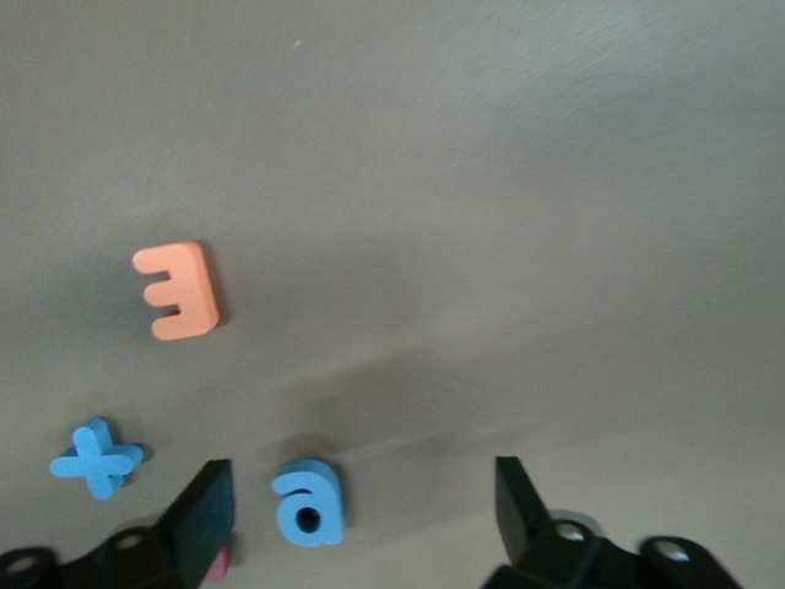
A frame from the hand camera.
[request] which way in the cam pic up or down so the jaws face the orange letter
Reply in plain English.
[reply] To point right at the orange letter, the image-frame shift for the gripper is up.
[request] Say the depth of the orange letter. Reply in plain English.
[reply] The photo places the orange letter at a depth of 0.158 m.
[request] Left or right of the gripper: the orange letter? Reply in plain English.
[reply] The orange letter lies to the gripper's left.
